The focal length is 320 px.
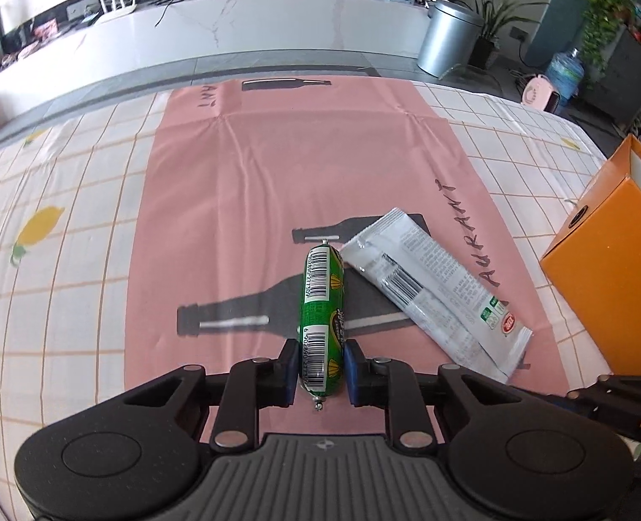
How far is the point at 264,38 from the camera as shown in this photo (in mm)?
1187

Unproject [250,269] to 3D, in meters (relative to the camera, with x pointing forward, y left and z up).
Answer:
(0.192, 0.043, -0.006)

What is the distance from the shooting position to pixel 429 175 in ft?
0.843

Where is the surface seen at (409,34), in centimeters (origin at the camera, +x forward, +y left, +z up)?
(128.0, -45.7, 118.1)

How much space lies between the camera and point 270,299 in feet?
0.602

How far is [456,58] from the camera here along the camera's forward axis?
1.225 meters

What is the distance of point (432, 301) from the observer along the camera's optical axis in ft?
0.611

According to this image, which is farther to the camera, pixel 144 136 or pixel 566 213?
pixel 566 213

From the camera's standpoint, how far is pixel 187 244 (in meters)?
0.196

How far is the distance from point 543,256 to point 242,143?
10.93 inches

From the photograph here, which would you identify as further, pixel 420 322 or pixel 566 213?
pixel 566 213

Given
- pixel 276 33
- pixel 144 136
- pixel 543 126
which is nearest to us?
pixel 144 136

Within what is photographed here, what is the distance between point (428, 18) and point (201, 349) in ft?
5.851

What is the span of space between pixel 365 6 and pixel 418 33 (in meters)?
0.334

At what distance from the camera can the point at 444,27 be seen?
109.8cm

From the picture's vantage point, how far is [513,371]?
0.170 metres

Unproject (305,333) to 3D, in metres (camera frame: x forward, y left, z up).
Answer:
(0.149, 0.007, -0.035)

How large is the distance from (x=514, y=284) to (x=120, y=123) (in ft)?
1.308

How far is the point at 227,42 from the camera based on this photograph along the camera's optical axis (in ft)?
3.794

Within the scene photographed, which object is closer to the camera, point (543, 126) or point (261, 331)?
point (261, 331)

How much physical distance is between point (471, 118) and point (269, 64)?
114.1cm

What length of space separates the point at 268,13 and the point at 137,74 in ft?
2.148

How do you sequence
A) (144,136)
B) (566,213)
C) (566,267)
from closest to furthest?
(566,267), (144,136), (566,213)
